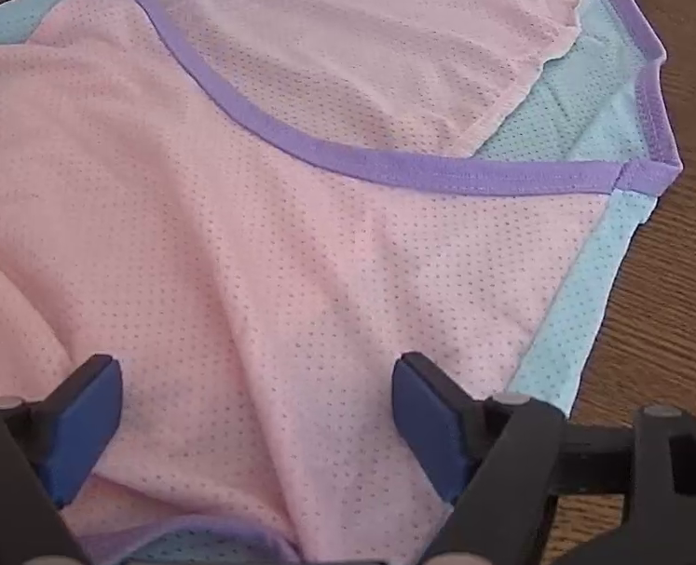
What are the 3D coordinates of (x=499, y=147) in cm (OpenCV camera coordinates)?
(5.1, -4.4, 22.6)

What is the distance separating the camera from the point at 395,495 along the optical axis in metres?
0.149

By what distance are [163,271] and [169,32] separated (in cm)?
11.9

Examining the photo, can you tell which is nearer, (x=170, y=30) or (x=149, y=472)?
(x=149, y=472)

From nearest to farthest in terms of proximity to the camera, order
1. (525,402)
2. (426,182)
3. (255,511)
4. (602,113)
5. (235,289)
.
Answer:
(525,402) → (255,511) → (235,289) → (426,182) → (602,113)

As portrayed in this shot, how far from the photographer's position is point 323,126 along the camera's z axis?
0.221 metres

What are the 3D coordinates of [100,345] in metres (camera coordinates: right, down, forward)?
(-0.059, 0.016, 0.161)

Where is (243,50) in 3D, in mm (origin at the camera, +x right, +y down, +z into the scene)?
(-38, -86, 248)

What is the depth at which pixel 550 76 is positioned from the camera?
0.254 metres

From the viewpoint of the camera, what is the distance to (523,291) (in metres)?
0.185

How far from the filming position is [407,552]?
0.141m

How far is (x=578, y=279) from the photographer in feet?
0.619

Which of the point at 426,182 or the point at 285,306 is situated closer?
the point at 285,306

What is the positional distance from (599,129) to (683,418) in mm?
164

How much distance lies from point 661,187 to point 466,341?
99 mm

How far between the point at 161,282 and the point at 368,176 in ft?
0.230

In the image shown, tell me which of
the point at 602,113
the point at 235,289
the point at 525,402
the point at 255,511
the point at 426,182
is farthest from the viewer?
the point at 602,113

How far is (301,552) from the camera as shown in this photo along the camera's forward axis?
138mm

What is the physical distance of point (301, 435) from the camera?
5.98 inches

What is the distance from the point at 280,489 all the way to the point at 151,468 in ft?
0.092

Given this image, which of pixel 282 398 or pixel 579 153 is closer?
pixel 282 398

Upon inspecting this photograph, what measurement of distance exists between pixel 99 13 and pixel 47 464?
0.210 meters

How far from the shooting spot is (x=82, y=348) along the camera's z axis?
16.0 cm
